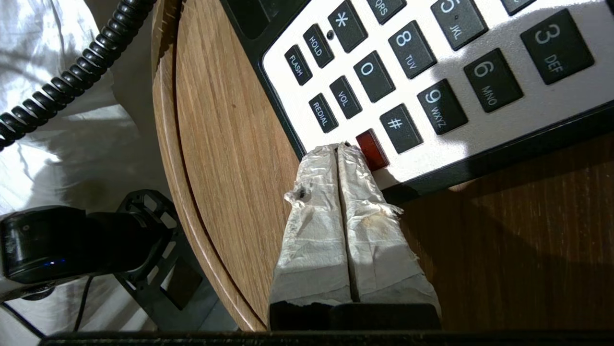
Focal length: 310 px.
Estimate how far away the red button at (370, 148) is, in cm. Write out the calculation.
Actual span ≈ 1.5 cm
Endpoints: (363, 132), (381, 169)
Span in pixels = √((381 - 363)² + (169 - 132)²) = 41 px
Depth = focal length × actual span / span in pixels = 310 × 1.5 / 41 = 11.3 cm
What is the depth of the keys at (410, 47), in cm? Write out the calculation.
Actual span ≈ 1.5 cm
Endpoints: (401, 28), (423, 71)
Span in pixels = √((423 - 401)² + (71 - 28)²) = 48 px
Depth = focal length × actual span / span in pixels = 310 × 1.5 / 48 = 9.7 cm
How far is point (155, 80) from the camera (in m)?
0.227
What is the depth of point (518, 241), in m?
0.127
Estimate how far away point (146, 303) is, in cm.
46.0
